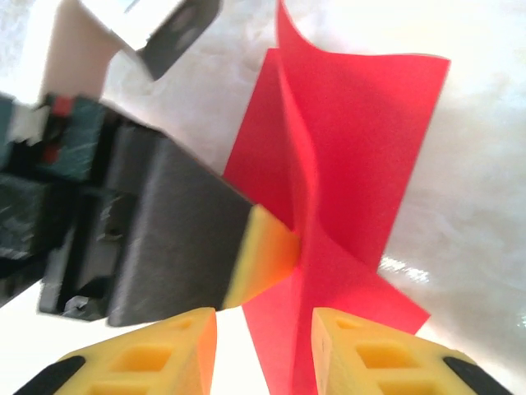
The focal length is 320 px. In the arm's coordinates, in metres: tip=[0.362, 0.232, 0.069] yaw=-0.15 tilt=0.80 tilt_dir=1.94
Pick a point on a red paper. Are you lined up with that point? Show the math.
Red paper: pixel (334, 125)
Spot straight below the gripper: (323, 306)
Offset right in the image ≈ 0.011 m
Offset up in the image ≈ 0.084 m
Image right, in the arm's axes = (cos(yaw), sin(yaw)) = (cos(-0.15), sin(-0.15)) = (0.989, -0.149)
Image up, in the arm's axes = (-sin(yaw), cos(yaw)) = (0.149, 0.989)
Move = offset right × image right + offset up × image up = 0.011 × (0.989, -0.149) + 0.084 × (0.149, 0.989) = (0.023, 0.081) m
Target = tip + move = (0.362, 0.232) + (0.023, 0.081) = (0.385, 0.313) m
Distance to move = √(0.023² + 0.081²) = 0.084 m
Lined up (within 0.02 m)? 0.084 ≥ 0.02, so no
